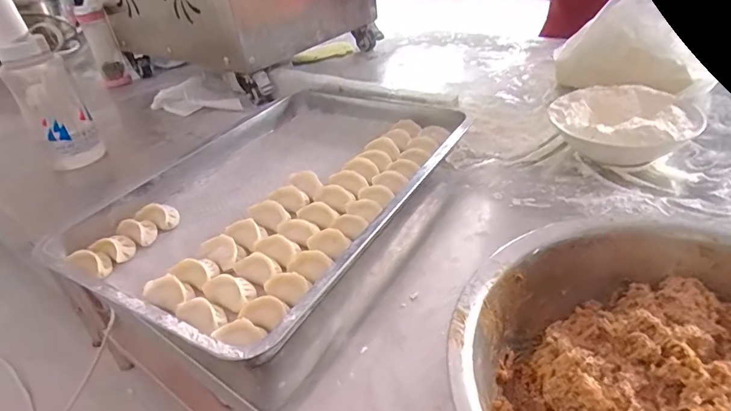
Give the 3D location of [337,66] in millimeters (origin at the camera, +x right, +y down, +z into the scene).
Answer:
(-64, -319, 1080)

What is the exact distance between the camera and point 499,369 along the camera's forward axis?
0.338 m

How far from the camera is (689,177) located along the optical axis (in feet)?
1.816

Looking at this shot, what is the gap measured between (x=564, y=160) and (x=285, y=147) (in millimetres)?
415

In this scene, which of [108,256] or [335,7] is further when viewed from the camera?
[335,7]

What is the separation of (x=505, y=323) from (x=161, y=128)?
2.627 feet

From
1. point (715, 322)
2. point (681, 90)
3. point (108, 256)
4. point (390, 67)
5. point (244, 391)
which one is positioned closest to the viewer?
point (715, 322)

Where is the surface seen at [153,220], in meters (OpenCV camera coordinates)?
(-0.267, 0.019, 0.591)

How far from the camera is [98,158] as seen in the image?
2.615ft

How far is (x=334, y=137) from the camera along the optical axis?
760mm

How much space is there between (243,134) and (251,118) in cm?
3.5

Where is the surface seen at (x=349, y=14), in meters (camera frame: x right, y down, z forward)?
(-0.034, -0.406, 0.997)

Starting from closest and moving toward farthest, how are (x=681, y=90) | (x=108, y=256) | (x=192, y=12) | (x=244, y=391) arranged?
(x=244, y=391)
(x=108, y=256)
(x=681, y=90)
(x=192, y=12)

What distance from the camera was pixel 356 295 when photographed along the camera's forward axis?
1.589 feet

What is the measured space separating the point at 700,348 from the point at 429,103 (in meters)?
0.472

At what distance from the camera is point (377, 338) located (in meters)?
0.418

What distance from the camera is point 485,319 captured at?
333mm

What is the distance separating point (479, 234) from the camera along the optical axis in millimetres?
516

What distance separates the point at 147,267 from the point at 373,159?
31.0 cm

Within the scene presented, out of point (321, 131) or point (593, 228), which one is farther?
point (321, 131)

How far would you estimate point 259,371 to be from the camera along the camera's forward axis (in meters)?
0.405

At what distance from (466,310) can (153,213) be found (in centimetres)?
43.2

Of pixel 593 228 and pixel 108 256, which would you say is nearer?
pixel 593 228
